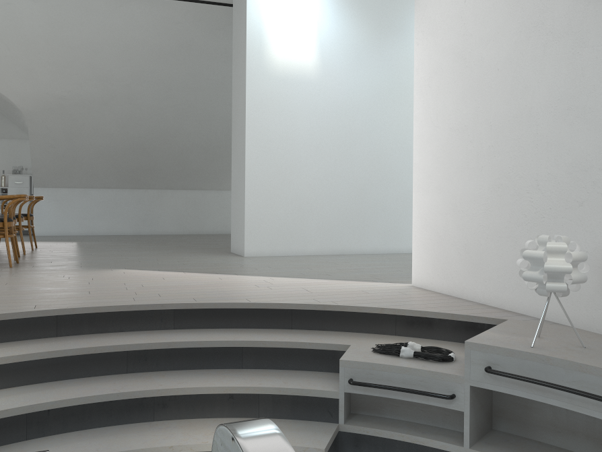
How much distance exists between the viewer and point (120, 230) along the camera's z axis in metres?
11.7

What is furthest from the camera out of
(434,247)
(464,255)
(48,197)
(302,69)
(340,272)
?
(48,197)

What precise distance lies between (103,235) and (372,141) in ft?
20.2

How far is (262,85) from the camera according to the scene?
7312 mm

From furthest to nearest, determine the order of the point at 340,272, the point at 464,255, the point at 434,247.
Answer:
the point at 340,272 > the point at 434,247 > the point at 464,255

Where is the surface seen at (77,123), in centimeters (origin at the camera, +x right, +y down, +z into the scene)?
(-379, -173, 997)

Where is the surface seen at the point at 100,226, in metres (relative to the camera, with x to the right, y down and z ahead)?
(-3.91, 0.00, 11.55)

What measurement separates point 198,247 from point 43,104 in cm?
358

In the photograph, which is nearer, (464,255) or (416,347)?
(416,347)

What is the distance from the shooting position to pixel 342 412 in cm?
326

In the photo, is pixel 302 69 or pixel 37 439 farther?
pixel 302 69

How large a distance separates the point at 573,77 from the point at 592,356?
60.4 inches

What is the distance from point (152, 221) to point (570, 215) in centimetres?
965

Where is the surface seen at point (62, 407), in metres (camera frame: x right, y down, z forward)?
(-1.22, 0.93, 3.05)

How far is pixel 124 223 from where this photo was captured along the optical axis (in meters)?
11.7

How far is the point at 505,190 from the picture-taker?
3837 millimetres

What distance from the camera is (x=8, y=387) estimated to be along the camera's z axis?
10.6 feet

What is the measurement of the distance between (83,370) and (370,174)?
517cm

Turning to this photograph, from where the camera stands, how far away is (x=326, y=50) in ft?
24.9

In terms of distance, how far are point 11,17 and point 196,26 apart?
2.57 m

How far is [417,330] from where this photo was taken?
3.79m

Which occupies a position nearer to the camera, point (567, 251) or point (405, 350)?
point (567, 251)

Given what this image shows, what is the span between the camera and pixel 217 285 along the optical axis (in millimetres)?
4766
